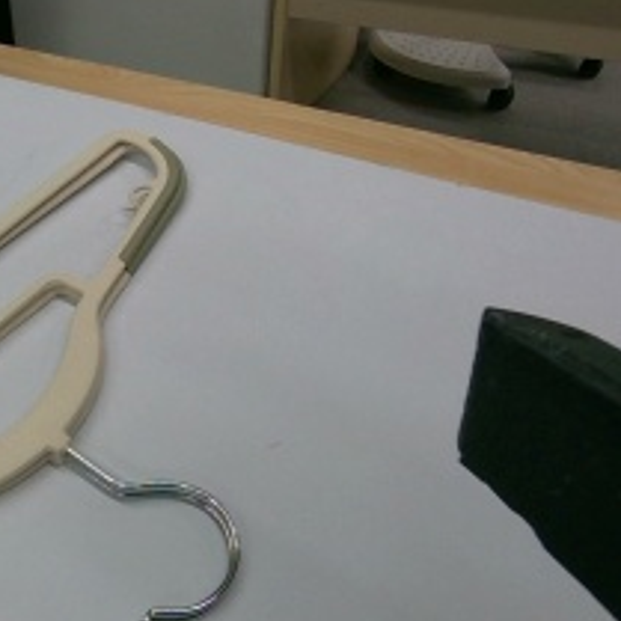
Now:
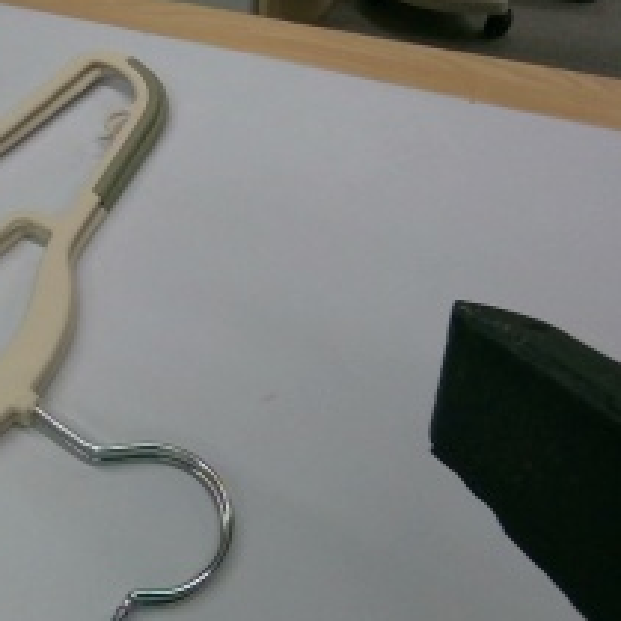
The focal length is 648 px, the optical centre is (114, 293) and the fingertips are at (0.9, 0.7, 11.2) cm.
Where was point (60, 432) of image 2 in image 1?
[90, 470]
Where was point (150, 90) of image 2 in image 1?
[170, 167]
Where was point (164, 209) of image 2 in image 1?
[183, 275]
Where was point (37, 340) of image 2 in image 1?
[69, 388]
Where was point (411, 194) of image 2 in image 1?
[403, 268]
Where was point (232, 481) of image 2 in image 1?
[241, 520]
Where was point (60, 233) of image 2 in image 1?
[90, 294]
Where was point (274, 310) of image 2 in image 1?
[281, 369]
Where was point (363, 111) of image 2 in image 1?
[360, 191]
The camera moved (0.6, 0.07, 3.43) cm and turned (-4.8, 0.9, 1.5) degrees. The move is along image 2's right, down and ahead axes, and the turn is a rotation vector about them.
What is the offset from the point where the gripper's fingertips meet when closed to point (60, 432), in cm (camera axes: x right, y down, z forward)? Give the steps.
Same point in image 1: (90, 470)
Lens distortion: small
Without the rotation = (90, 470) rotated by (4.8, -0.9, -1.5) degrees = (84, 414)
Parallax in x = 84 - 60 = 24 px
Pixels from centre = 84 - 114 = -30 px
Depth = (focal length × move right - pixels from centre × move ahead) / parallax = (648 × 0.6 - (-30) × 3.43) / 24 = (388.8 - (-102.9)) / 24 = 491.7 / 24 = 20.5 cm
Right of the camera = (x - centre x) × depth / focal length = (60 - 114) × 20.5 / 648 = -1.7 cm
Down from the camera = (y - centre y) × depth / focal length = (432 - 293) × 20.5 / 648 = 4.4 cm
From the fingertips = (right, down, depth) - fingertips = (-1.7, 4.4, 20.5) - (0.9, 0.7, 11.2) = (-2.6, 3.7, 9.3) cm
If I closed now, would that point be between the fingertips? no
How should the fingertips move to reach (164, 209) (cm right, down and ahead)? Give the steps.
Same point in image 1: (183, 275)
Lens distortion: small
Without the rotation = (183, 275) rotated by (4.8, -0.9, -1.5) degrees = (172, 219)
Parallax in y = 219 - 209 = 10 px
Pixels from centre = 219 - 293 = -74 px
Depth = (focal length × move down - pixels from centre × move ahead) / parallax = (648 × 0.07 - (-74) × 3.43) / 10 = (45.36 - (-253.82)) / 10 = 299.18 / 10 = 29.9 cm
Right of the camera = (x - centre x) × depth / focal length = (164 - 114) × 29.9 / 648 = 2.3 cm
Down from the camera = (y - centre y) × depth / focal length = (209 - 293) × 29.9 / 648 = -3.9 cm
From the fingertips = (right, down, depth) - fingertips = (2.3, -3.9, 29.9) - (0.9, 0.7, 11.2) = (1.4, -4.6, 18.7) cm
If I closed now, would that point be between the fingertips? no
